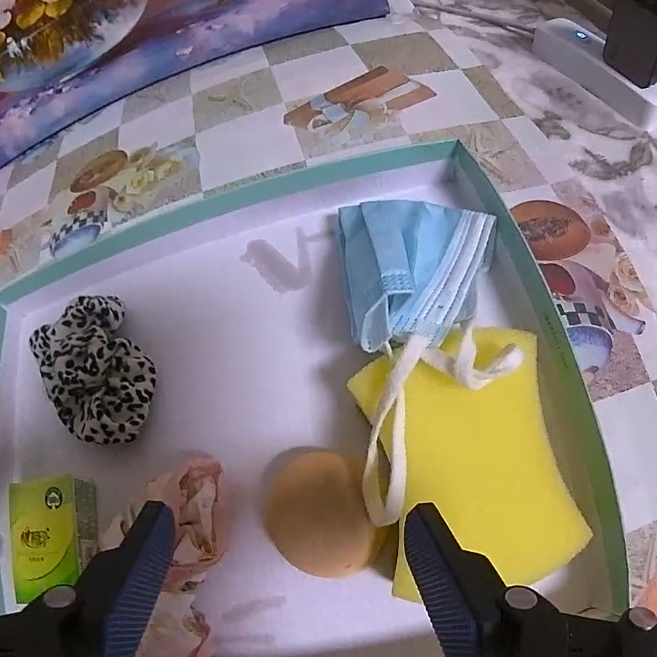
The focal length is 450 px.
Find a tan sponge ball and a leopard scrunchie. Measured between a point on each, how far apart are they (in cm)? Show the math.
Tan sponge ball: at (318, 512), depth: about 16.8 cm
Leopard scrunchie: at (93, 381), depth: about 19.6 cm
Offset across the image: about 11.5 cm
Depth offset = 19.6 - 16.8 = 2.8 cm
Straight-line distance = sqrt(offset across the image^2 + depth offset^2) = sqrt(11.5^2 + 2.8^2) = 11.8 cm
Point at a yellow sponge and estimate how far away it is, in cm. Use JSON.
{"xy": [481, 454], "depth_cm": 14.5}
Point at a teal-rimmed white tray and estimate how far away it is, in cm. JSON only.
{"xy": [579, 381], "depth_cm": 14.6}
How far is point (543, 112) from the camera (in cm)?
22.1
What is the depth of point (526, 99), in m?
0.227
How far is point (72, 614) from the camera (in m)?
0.068
